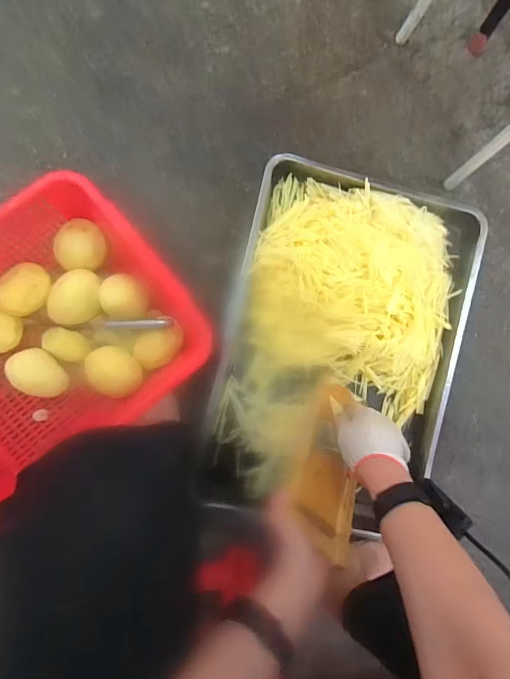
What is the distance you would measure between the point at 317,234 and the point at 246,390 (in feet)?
0.894

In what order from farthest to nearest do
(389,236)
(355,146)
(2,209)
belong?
(355,146), (389,236), (2,209)

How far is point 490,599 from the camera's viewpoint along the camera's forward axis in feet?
1.080

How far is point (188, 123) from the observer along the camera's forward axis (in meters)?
0.662

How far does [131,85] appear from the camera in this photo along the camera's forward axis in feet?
2.113

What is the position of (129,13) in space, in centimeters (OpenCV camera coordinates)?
(-20.0, -52.0, 64.7)

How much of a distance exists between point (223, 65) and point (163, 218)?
0.279 metres

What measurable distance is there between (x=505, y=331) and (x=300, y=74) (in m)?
0.567

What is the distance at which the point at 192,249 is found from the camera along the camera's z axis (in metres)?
0.653

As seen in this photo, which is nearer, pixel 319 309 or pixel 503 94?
pixel 319 309

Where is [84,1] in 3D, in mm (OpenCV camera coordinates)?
(-266, -527, 634)

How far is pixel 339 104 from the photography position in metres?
0.697

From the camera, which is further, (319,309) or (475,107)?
(475,107)

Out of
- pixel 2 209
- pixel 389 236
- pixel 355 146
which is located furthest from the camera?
pixel 355 146

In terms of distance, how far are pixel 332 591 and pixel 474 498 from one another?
31.2 centimetres

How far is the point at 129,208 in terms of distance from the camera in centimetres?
64.2

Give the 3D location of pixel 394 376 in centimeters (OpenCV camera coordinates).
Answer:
(23.3, 6.2, 68.2)

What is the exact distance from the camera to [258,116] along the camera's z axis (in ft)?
2.243

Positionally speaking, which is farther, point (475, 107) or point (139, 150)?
point (475, 107)

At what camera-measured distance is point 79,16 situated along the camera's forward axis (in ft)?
2.072

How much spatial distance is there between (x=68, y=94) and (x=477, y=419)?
854mm

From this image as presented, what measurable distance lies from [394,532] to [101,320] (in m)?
0.487

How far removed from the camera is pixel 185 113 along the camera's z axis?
2.169 feet
